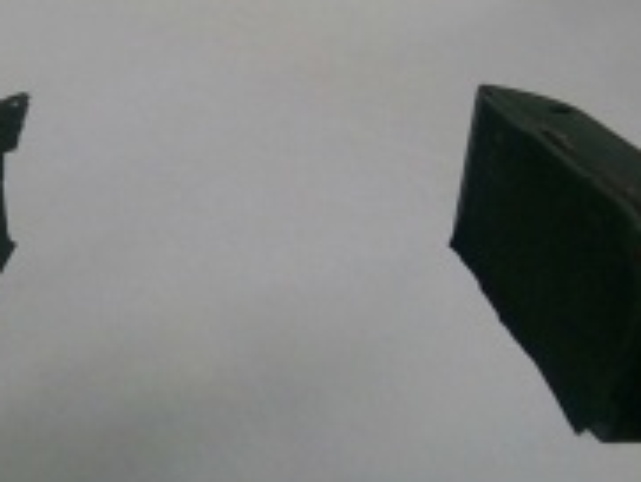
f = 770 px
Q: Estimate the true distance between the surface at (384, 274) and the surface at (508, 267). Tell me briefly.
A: ~8.3 cm
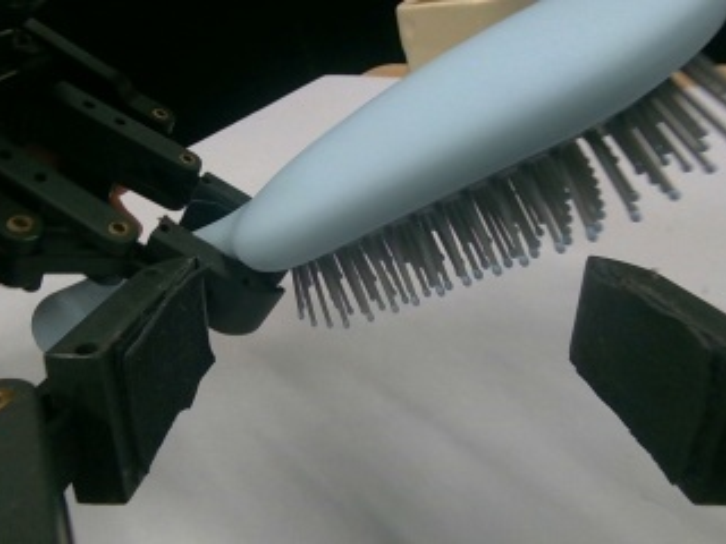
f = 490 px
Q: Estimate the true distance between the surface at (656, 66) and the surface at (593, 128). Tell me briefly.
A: ~1.7 cm
